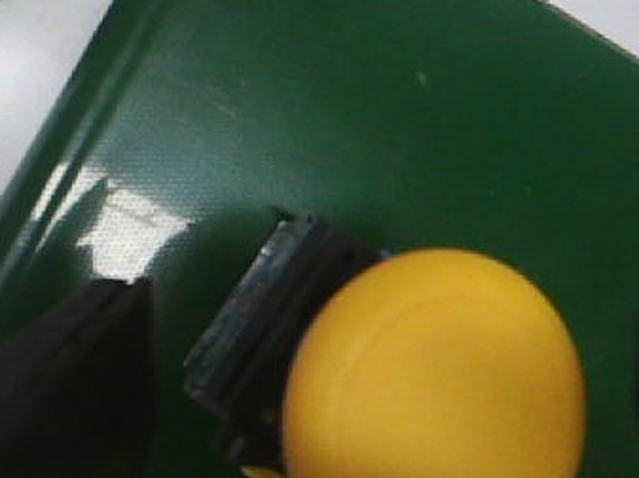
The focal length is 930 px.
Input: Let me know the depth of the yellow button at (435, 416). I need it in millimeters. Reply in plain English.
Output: The depth is 119 millimetres.
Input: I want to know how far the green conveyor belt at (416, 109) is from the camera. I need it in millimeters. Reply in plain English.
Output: Looks like 190 millimetres.
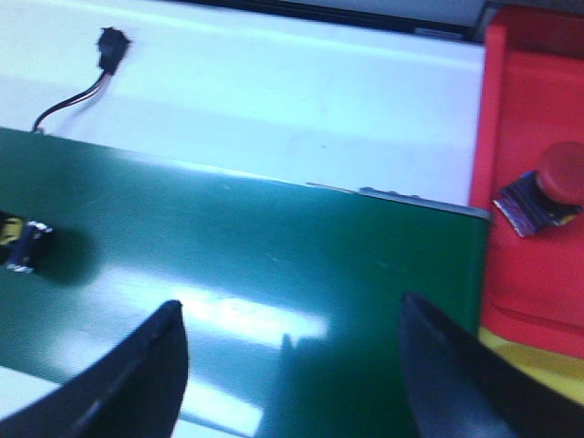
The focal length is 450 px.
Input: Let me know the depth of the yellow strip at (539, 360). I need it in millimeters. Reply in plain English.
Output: The depth is 290 millimetres.
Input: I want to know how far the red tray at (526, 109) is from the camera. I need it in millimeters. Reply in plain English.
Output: Looks like 355 millimetres.
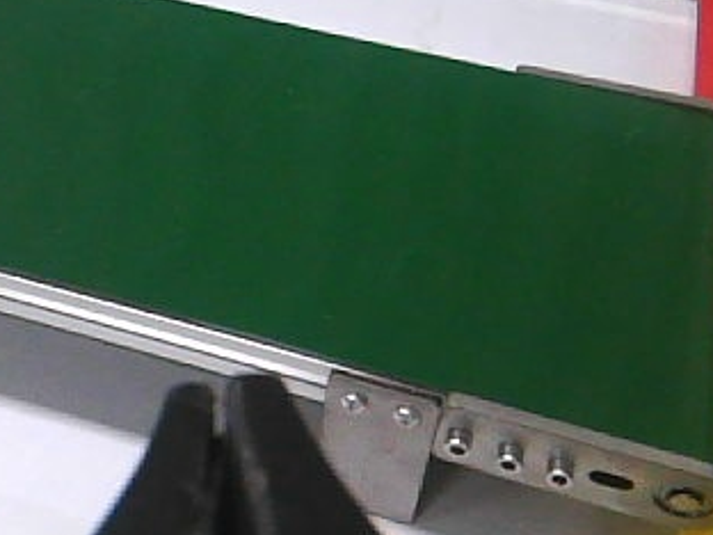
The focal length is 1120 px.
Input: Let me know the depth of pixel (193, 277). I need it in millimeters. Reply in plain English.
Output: The depth is 346 millimetres.
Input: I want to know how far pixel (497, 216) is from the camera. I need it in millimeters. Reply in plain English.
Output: Looks like 376 millimetres.
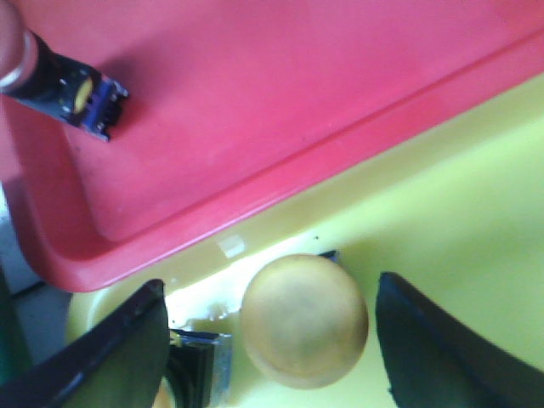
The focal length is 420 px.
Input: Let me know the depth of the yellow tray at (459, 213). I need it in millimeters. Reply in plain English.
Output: The depth is 188 millimetres.
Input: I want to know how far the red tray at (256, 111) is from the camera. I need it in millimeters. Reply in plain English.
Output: Looks like 214 millimetres.
